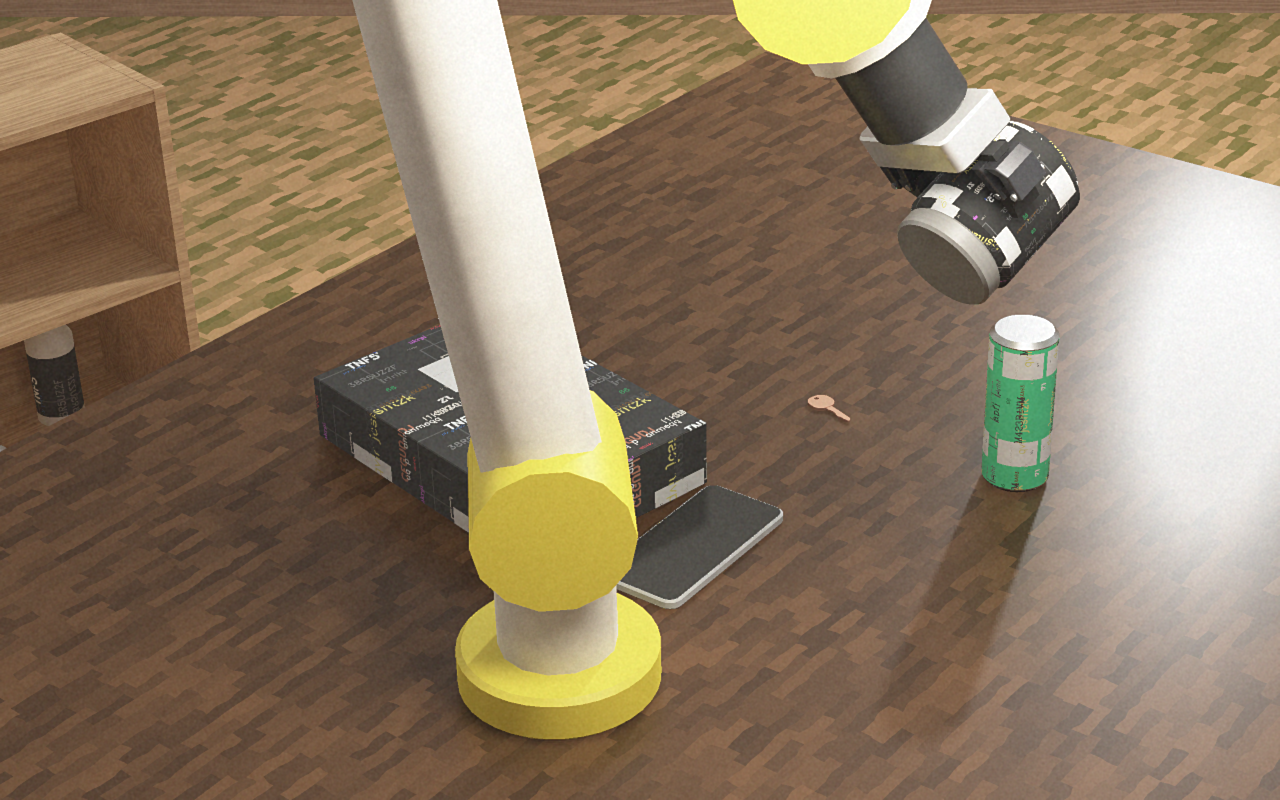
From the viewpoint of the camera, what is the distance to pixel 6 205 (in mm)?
3152

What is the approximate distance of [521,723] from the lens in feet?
5.056

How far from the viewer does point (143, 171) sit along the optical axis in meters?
3.034

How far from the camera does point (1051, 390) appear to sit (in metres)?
1.760

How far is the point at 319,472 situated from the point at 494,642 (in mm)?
327

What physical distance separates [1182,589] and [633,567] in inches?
15.91

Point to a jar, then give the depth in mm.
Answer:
[979,226], 1402 mm

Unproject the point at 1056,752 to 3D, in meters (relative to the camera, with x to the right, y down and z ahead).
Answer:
(0.277, 0.234, 1.523)

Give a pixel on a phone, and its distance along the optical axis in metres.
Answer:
(696, 545), 1.732 metres

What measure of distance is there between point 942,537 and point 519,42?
3605mm

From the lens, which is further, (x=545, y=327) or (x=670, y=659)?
(x=670, y=659)

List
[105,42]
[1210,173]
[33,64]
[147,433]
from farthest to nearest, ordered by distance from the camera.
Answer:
[105,42]
[33,64]
[1210,173]
[147,433]

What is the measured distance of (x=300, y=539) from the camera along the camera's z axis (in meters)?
1.768

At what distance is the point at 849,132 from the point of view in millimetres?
2411

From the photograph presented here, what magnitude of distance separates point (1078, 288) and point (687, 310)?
359 mm

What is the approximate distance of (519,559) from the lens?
1.482 m

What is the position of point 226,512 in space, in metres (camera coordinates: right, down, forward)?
(-0.326, 0.089, 1.804)

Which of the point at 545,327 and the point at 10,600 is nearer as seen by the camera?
the point at 545,327

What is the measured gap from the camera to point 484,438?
146.8 cm
